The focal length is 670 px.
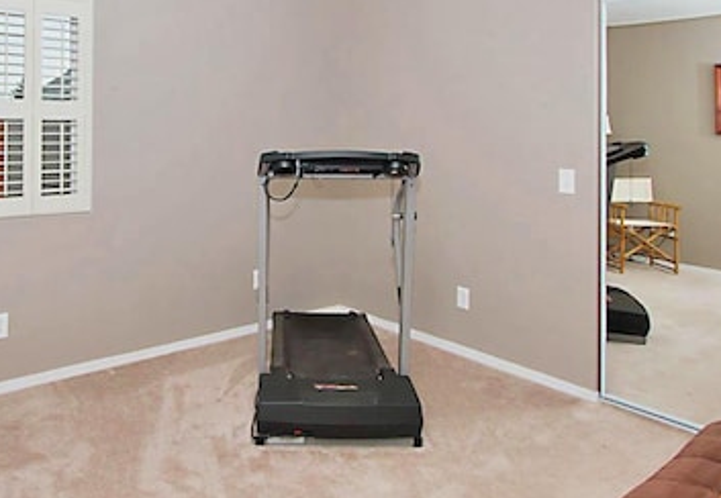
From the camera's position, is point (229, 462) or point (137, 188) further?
point (137, 188)

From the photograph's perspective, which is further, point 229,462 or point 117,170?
point 117,170

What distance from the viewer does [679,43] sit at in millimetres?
3295

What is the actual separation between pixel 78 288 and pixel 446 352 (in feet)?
7.19

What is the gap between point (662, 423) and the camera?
11.2 feet

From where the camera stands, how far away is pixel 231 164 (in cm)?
414

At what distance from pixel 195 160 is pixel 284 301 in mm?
1199

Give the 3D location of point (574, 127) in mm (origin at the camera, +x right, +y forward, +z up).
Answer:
(1061, 3545, 623)

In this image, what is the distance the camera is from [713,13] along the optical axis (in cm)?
314

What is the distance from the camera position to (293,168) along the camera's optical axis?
322cm

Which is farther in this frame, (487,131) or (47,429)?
(487,131)

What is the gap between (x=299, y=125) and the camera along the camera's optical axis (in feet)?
14.7

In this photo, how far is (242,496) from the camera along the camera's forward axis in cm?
258

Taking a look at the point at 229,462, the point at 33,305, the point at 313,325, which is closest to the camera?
the point at 229,462

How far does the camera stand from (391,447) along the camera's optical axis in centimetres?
303

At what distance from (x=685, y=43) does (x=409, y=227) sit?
1511 millimetres

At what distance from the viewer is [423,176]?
425 cm

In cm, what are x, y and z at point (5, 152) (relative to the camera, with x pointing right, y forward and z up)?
(-179, 316, 49)

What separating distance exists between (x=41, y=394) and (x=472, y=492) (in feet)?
6.96

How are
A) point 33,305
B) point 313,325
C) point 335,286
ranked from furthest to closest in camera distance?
point 335,286 > point 313,325 > point 33,305

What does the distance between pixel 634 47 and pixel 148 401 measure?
2.93 m

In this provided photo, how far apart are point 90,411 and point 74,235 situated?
0.94m

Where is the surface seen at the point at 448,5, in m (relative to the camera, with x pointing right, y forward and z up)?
(0.50, 3.99, 1.44)
